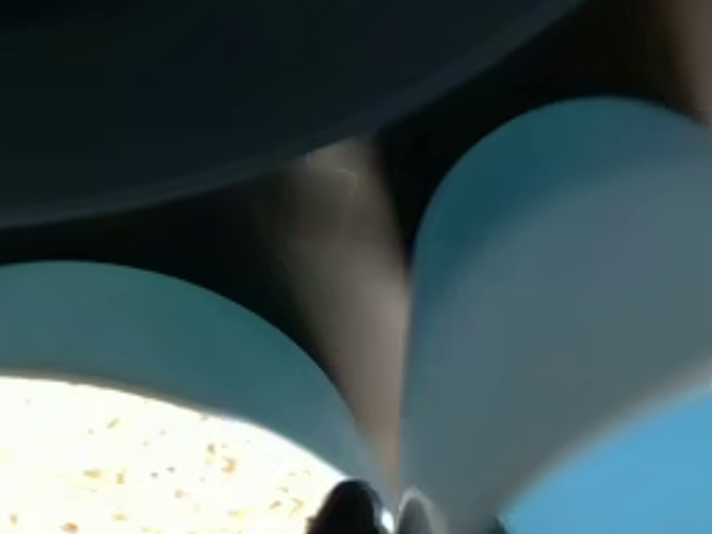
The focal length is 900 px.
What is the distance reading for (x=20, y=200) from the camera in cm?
9.0

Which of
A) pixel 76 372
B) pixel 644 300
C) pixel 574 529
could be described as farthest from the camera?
pixel 574 529

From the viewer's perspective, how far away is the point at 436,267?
132 millimetres

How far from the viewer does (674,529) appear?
0.436 ft

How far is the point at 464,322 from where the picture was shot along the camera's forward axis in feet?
0.358

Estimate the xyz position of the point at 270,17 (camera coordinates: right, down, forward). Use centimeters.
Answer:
(-0.9, -2.8, 9.9)

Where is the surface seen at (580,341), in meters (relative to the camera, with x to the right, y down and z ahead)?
(0.022, 0.007, 0.086)

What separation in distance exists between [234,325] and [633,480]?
66mm

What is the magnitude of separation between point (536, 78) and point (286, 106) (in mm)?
61

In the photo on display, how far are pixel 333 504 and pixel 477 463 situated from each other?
0.015 meters

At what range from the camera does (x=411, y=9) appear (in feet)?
0.300

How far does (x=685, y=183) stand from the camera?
11.1 centimetres

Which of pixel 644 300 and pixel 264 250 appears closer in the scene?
pixel 644 300

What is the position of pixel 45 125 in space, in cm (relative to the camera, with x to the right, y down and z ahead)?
(-3.3, -1.5, 9.6)

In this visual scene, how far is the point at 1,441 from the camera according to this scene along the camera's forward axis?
0.155 metres

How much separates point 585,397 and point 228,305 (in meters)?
0.078

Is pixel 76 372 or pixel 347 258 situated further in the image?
pixel 347 258

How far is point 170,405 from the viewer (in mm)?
111

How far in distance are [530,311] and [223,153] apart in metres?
0.037

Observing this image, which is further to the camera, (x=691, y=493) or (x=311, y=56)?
(x=691, y=493)

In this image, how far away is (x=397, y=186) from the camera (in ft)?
0.482

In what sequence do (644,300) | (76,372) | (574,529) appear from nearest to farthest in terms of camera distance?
(644,300) → (76,372) → (574,529)

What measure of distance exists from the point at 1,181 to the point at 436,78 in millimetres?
45
